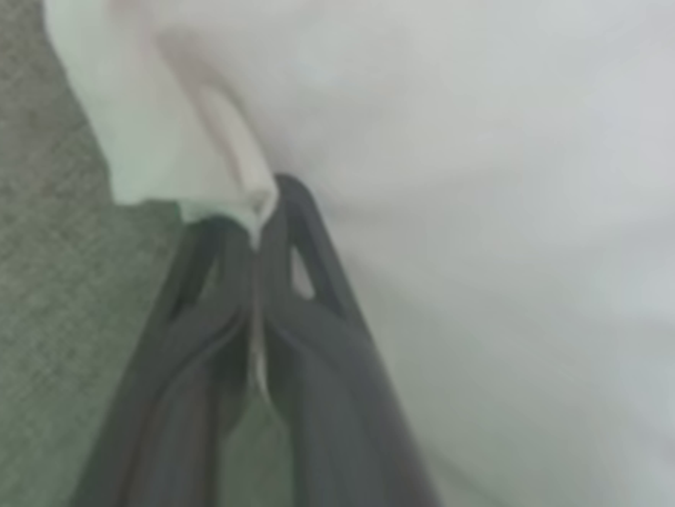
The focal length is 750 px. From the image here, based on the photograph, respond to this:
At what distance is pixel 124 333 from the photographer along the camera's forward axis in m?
0.10

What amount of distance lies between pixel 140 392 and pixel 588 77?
0.07m

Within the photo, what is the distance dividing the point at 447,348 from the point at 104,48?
0.06 m

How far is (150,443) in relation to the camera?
68 mm

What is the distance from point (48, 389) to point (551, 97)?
0.253 feet

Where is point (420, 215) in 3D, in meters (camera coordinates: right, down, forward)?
(0.011, -0.005, 0.103)

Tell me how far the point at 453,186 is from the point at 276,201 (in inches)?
0.97

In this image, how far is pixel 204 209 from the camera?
0.10m

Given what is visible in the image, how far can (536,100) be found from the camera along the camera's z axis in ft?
0.34

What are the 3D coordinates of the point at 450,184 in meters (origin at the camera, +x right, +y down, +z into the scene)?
(0.015, -0.010, 0.103)

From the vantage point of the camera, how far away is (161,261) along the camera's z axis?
96 millimetres

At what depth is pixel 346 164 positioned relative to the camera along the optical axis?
0.10 m

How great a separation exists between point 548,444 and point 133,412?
0.199 feet

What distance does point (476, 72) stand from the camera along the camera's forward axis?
10.3cm

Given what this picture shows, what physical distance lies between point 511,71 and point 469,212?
0.02m

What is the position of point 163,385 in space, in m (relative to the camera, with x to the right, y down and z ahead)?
(-0.017, 0.012, 0.072)

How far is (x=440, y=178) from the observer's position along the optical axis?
0.10 metres

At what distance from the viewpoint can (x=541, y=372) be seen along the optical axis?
0.11m
